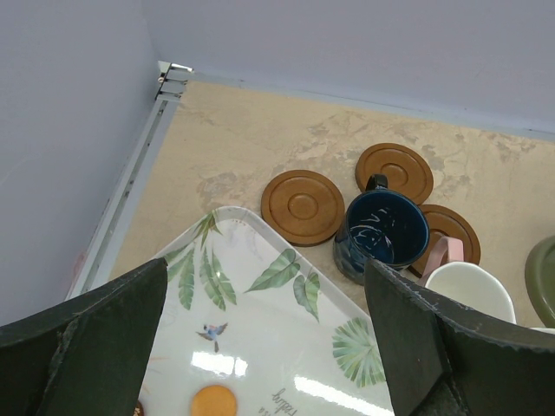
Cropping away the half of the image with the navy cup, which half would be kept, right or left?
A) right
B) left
B)

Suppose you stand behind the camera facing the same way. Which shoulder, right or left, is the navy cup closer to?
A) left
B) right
B)

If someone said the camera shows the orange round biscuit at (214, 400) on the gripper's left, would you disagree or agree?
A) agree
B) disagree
A)

